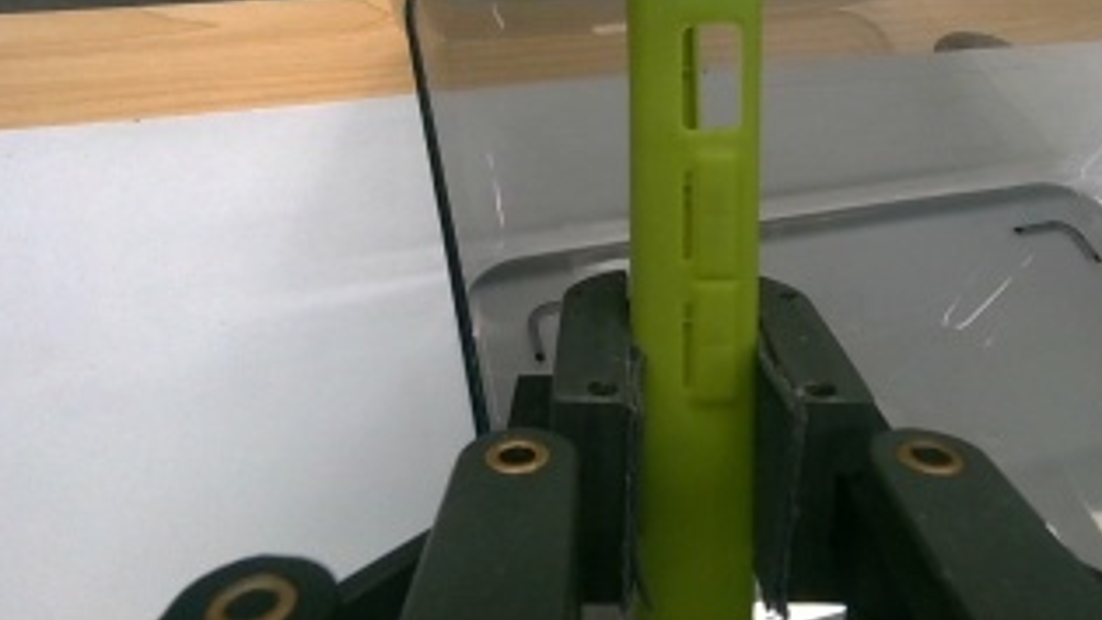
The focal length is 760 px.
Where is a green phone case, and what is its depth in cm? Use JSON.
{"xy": [694, 295], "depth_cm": 9.1}
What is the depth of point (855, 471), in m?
0.076
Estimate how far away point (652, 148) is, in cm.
8.8
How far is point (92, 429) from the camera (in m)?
0.187
